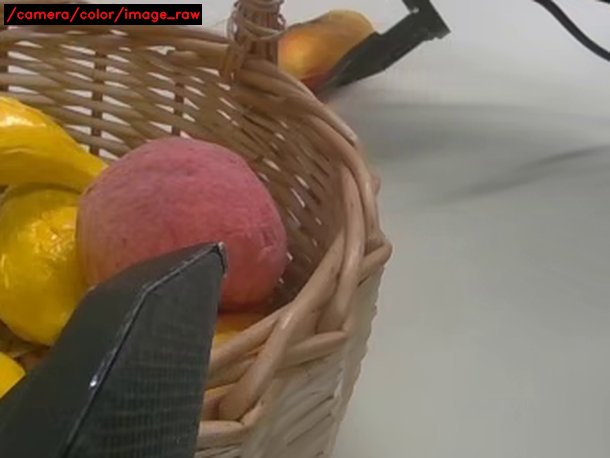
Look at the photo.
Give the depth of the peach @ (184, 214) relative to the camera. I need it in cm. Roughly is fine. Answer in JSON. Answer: {"value_cm": 19}
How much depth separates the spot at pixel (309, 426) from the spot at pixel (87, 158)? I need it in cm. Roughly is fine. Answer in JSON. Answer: {"value_cm": 8}
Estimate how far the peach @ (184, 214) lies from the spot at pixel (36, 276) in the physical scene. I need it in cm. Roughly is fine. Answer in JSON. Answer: {"value_cm": 6}
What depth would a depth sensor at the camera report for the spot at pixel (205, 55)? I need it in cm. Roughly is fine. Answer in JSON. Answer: {"value_cm": 25}
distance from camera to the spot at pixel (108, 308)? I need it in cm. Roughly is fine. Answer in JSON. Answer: {"value_cm": 8}
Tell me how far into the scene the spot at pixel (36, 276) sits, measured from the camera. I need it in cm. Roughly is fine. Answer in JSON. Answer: {"value_cm": 22}
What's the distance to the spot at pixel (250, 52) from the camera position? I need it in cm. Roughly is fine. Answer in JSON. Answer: {"value_cm": 23}
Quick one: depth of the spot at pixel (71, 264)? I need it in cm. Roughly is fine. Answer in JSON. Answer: {"value_cm": 22}
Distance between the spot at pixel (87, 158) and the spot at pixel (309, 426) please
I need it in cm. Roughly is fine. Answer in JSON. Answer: {"value_cm": 13}
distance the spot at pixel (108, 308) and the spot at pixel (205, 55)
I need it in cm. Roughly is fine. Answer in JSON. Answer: {"value_cm": 18}
